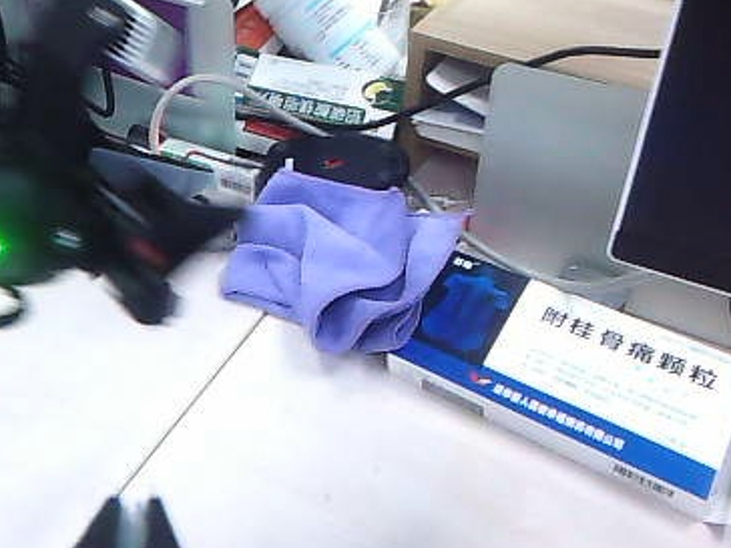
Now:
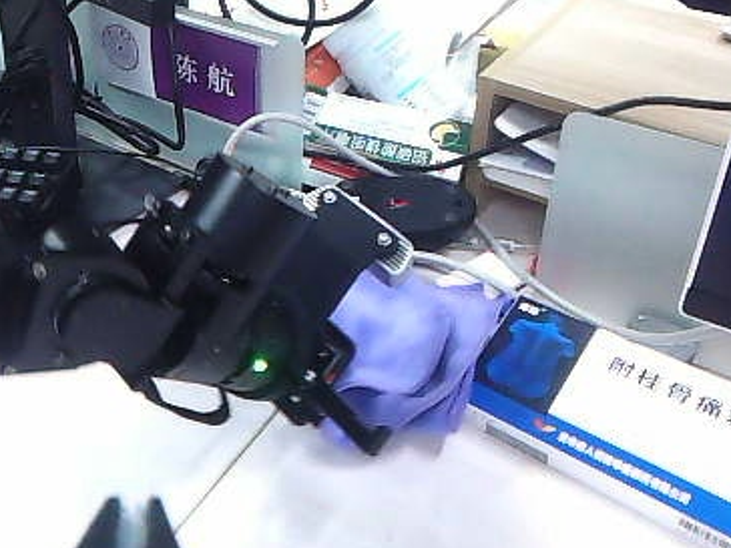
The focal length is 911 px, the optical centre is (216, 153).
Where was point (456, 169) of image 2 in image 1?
[390, 127]
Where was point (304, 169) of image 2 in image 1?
[237, 133]
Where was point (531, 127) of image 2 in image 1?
[462, 82]
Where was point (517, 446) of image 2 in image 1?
[453, 400]
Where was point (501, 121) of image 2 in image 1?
[432, 77]
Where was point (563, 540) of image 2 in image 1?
[500, 491]
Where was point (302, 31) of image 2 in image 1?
out of view
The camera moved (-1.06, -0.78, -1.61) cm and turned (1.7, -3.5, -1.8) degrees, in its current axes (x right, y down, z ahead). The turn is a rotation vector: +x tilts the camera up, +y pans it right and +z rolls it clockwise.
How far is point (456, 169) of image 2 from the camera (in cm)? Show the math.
Same point in image 1: (390, 127)
Lens distortion: small
Without the rotation = (390, 127) rotated by (-1.7, 3.5, 1.8) degrees = (449, 160)
Disparity in y = 160 − 169 = -9 px, too small to triangulate
Depth ≈ 72.6 cm
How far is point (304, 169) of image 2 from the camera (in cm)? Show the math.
Same point in image 1: (237, 133)
Lens distortion: small
Without the rotation = (237, 133) rotated by (-1.7, 3.5, 1.8) degrees = (293, 162)
Disparity in x = 293 − 304 = -11 px
Pixels from centre = 293 − 216 = 77 px
Depth = (focal length × move right − pixels from centre × move ahead) / disparity = (911 × (-1.06) − 77 × (-1.61)) / (-11) = (-965.66 − (-123.97)) / (-11) = -841.69 / (-11) = 76.5 cm
